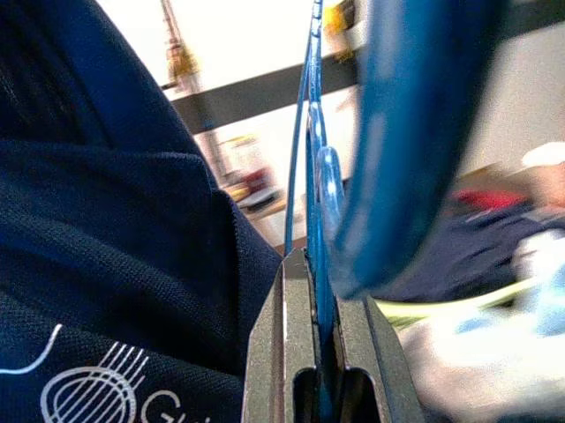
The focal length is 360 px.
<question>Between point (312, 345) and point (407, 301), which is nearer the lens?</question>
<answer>point (312, 345)</answer>
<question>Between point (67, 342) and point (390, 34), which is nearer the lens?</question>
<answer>point (390, 34)</answer>
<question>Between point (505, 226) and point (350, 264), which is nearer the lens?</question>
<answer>point (350, 264)</answer>
